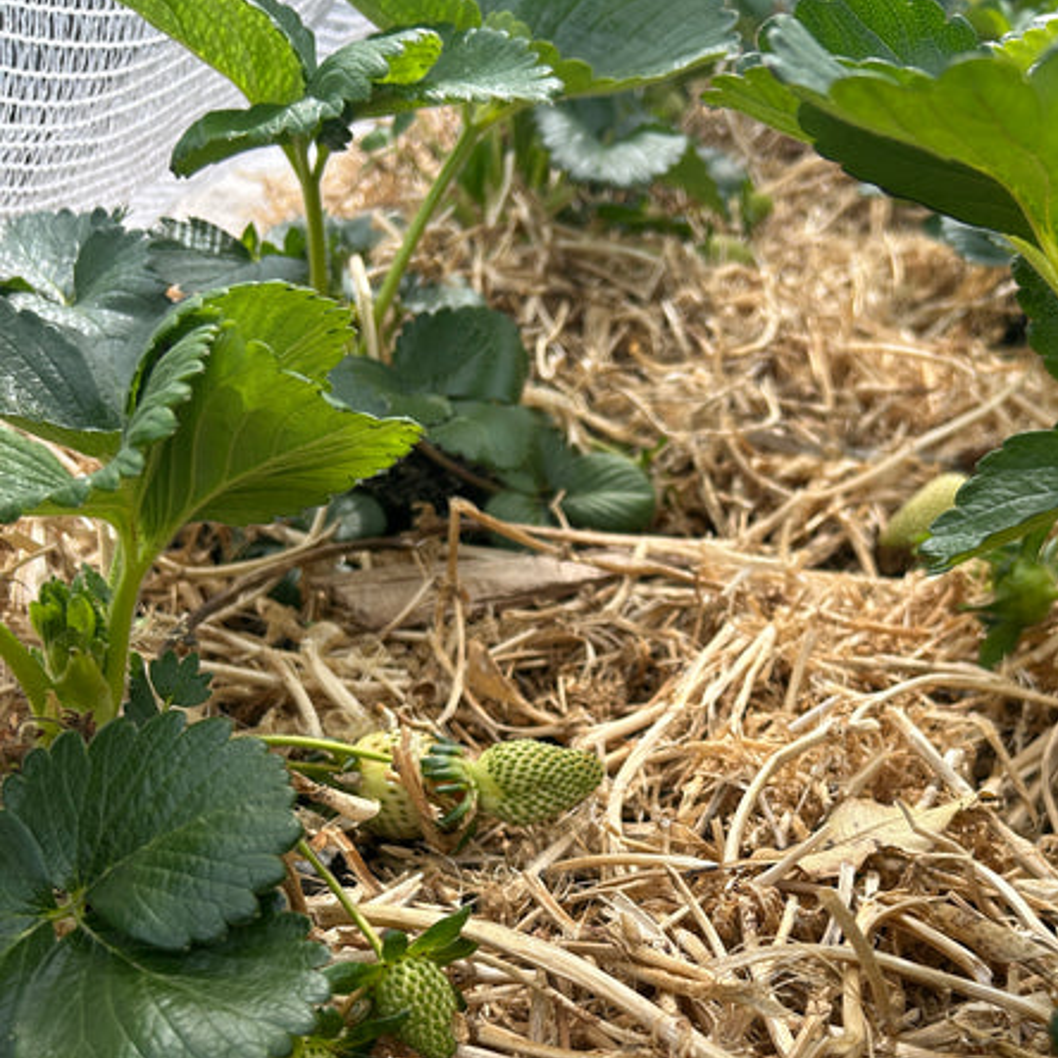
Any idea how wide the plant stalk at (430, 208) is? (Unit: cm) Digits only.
0.4
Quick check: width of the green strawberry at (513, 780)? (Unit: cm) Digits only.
1.7
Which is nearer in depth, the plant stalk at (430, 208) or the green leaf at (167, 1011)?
green leaf
